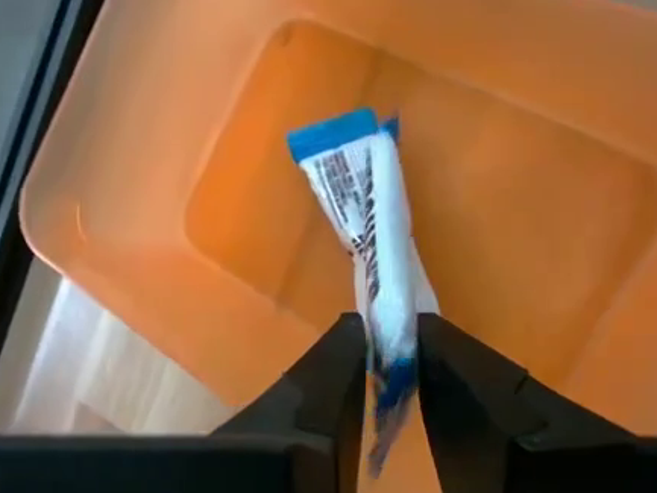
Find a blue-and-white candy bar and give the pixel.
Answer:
[370,228]

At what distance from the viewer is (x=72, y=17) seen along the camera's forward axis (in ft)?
0.75

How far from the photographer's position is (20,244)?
0.24 m

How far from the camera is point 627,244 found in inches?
6.06

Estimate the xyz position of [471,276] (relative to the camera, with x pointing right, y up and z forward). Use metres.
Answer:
(0.050, -0.011, 0.171)

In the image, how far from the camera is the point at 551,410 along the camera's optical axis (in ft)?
0.21

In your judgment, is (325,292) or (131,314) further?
(325,292)

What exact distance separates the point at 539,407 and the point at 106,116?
160 millimetres

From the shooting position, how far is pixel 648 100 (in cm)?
12.7

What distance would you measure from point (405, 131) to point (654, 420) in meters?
0.13

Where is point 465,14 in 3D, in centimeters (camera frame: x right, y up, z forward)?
(3.9, 6.6, 13.8)

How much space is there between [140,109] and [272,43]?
6.3 centimetres

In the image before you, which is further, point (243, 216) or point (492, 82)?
point (243, 216)

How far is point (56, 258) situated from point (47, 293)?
4.10 inches

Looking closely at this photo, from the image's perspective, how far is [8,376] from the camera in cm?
25.5

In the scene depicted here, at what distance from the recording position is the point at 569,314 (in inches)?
6.27

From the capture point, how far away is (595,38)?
11.6 cm

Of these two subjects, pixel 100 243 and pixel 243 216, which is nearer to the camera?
pixel 100 243
